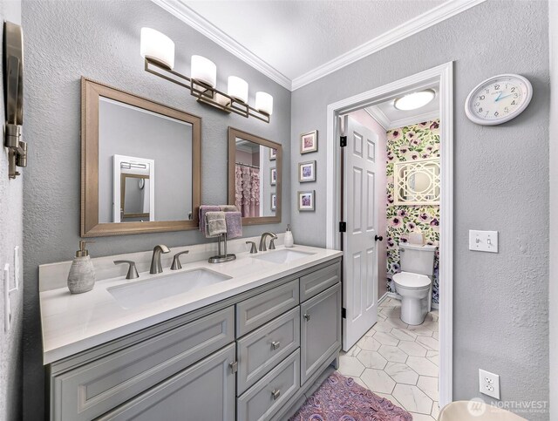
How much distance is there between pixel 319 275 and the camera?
4.96 feet

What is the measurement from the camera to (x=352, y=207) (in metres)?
2.04

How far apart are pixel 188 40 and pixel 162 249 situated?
135cm

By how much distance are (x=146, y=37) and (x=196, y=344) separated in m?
1.46

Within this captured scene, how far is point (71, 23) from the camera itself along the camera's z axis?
1046 millimetres

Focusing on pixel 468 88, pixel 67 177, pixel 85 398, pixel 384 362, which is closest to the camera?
pixel 85 398

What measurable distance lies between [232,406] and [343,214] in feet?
4.92

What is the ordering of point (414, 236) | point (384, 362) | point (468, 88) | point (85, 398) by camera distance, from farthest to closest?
point (414, 236), point (384, 362), point (468, 88), point (85, 398)

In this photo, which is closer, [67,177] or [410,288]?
[67,177]

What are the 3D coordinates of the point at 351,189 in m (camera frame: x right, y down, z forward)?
(0.66, -0.19, 2.03)

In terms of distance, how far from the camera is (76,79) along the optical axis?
3.46 ft

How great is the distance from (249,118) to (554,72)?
67.1 inches

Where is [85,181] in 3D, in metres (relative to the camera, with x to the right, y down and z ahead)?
(-0.93, -0.14, 1.07)

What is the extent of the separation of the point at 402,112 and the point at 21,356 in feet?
11.7

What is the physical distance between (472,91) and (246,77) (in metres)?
1.52

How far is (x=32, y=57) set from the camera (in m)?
0.95

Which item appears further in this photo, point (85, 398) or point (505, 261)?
point (505, 261)

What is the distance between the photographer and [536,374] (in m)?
1.12

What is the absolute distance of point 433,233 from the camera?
9.05ft

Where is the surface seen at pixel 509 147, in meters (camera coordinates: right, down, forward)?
(1.23, -0.34, 1.19)

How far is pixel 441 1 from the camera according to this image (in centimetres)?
136

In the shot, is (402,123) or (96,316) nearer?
(96,316)

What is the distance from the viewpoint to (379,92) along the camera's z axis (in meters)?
1.66
